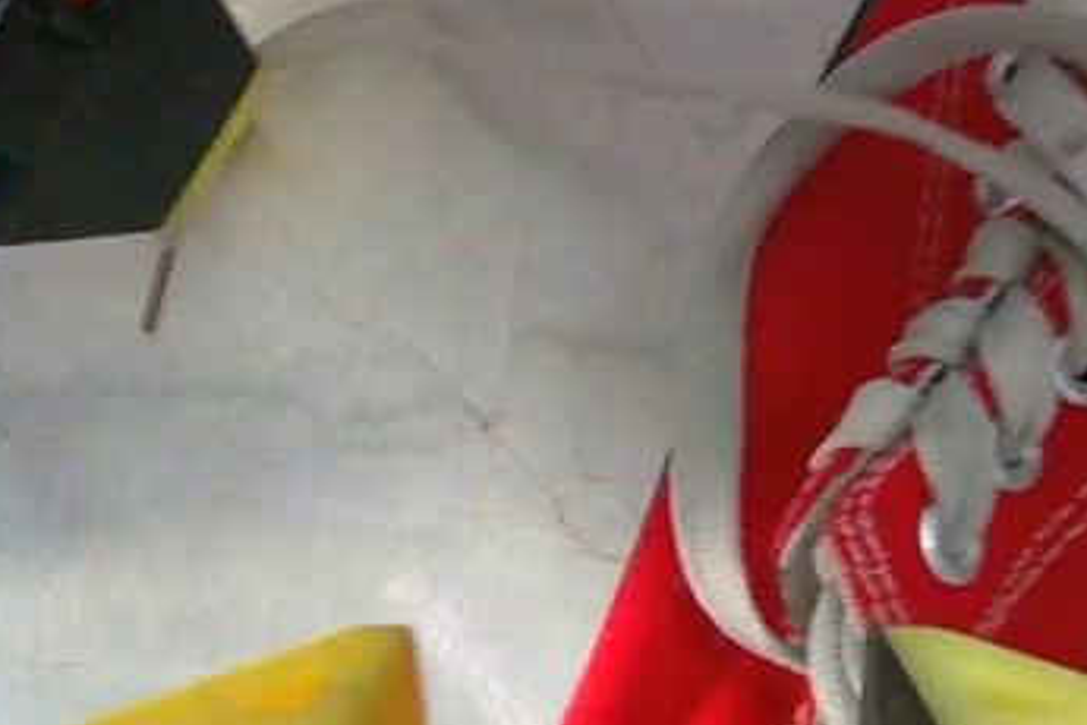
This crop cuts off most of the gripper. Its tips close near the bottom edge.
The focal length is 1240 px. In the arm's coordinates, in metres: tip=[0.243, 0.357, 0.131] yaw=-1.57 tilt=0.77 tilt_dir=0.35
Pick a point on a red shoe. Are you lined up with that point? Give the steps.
Red shoe: pixel (937, 433)
Going straight down, the gripper lands at: (785, 645)
Gap right in the image ≈ 0.018 m
Gap up in the image ≈ 0.023 m
Image right, in the arm's axes = (cos(yaw), sin(yaw)) = (cos(-1.57), sin(-1.57)) = (0.001, -1.000)
Image up, in the arm's axes = (-sin(yaw), cos(yaw)) = (1.000, 0.001)
Move = gap right * image right + gap up * image up = 0.018 * (0.001, -1.000) + 0.023 * (1.000, 0.001) = (0.023, -0.018) m
Target = tip + move = (0.243, 0.357) + (0.023, -0.018) = (0.266, 0.339) m
Distance to move = sqrt(0.023^2 + (-0.018)^2) = 0.029 m
Lined up (within 0.02 m)? 0.029 >= 0.02, so no
